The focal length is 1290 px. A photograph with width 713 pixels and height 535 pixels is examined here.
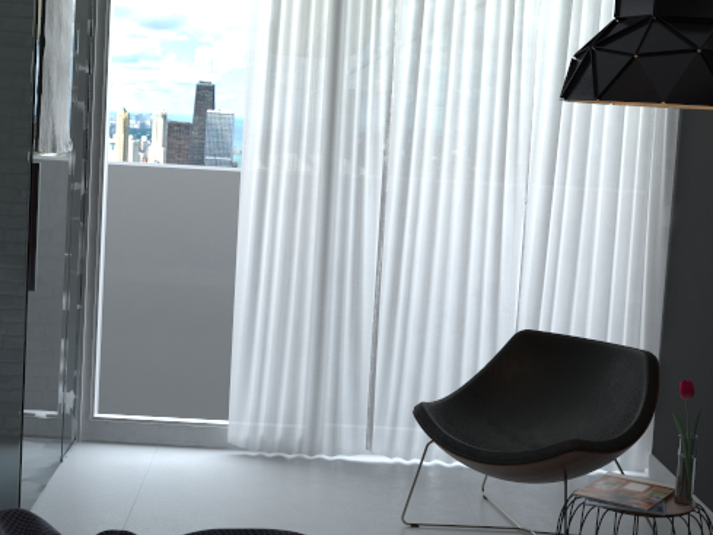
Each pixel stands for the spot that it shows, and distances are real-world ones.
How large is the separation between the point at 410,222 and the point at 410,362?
611 mm

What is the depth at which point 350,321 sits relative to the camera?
5546mm

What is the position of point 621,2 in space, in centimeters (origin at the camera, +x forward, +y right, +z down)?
(366, 75, -75)

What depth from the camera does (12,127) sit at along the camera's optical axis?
4278 millimetres

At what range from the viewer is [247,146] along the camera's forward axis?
5436mm

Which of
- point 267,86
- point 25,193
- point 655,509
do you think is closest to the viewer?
point 655,509

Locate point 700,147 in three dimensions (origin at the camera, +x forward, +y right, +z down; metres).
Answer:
(5.23, 1.38, -0.48)

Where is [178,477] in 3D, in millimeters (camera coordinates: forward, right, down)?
(5187, -719, 847)

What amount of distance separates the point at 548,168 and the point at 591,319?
70 cm

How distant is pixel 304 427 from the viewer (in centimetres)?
564

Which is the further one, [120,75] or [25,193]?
[120,75]

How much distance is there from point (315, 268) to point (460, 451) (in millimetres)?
1336

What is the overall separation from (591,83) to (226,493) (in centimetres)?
233

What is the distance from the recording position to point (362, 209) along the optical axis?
550cm

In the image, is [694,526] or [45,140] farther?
[694,526]

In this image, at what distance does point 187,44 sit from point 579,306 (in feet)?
6.67

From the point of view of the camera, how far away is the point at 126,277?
5.62 m

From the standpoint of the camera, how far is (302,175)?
5497 millimetres

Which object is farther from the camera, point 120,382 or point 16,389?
point 120,382

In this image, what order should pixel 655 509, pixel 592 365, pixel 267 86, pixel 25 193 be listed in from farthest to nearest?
pixel 267 86, pixel 592 365, pixel 25 193, pixel 655 509

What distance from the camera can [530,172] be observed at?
5511 millimetres

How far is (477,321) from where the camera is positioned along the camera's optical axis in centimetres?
557

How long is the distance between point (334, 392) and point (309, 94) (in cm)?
129
